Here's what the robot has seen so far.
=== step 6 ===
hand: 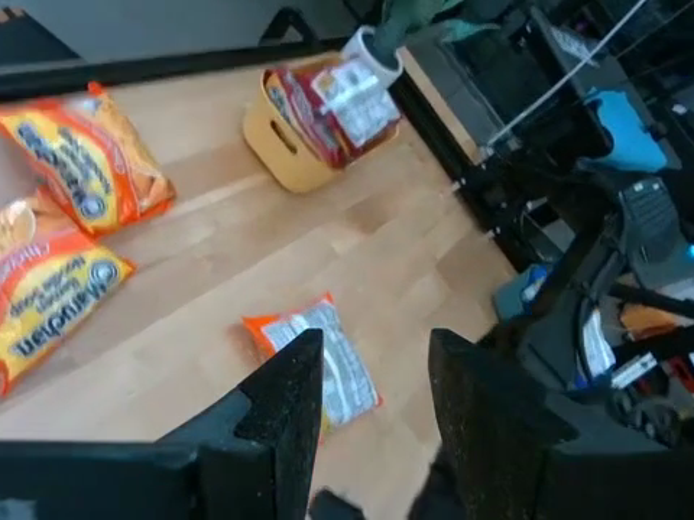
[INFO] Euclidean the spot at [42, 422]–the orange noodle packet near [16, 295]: 9.4 cm
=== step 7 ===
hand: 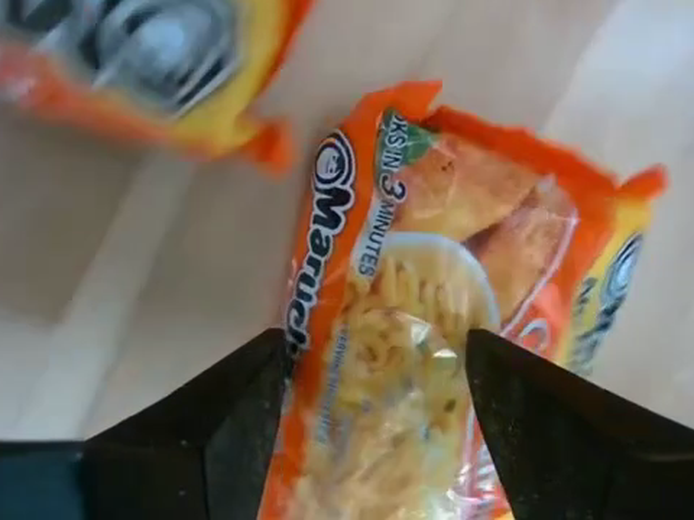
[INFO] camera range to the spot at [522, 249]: 12.1 cm
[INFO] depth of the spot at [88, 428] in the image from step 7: 11.5 cm
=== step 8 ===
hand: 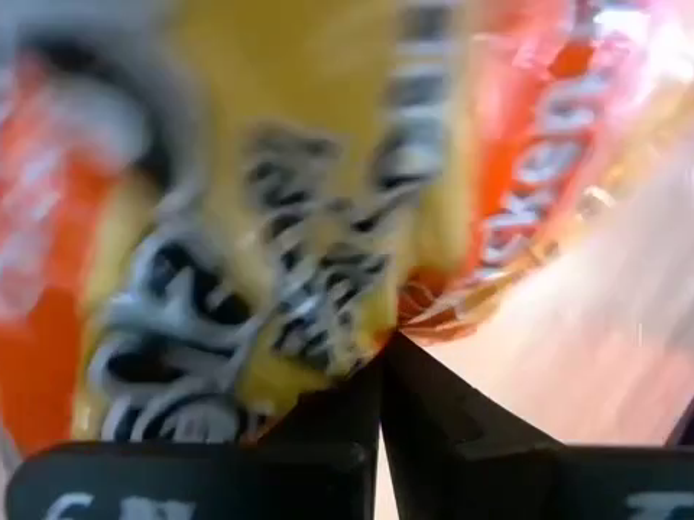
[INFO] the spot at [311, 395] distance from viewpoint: 7.2 cm
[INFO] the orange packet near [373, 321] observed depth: 8.7 cm
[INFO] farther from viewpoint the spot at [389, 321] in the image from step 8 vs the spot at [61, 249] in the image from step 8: the spot at [389, 321] in the image from step 8
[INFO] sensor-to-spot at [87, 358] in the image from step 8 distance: 6.8 cm
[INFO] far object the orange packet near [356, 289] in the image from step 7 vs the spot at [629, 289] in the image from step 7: the spot at [629, 289] in the image from step 7
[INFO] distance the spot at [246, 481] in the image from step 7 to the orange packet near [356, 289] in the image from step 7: 4.8 cm
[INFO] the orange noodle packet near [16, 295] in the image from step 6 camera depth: 32.3 cm
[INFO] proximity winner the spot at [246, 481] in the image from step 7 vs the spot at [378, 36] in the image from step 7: the spot at [246, 481] in the image from step 7
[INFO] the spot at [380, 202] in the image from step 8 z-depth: 7.9 cm
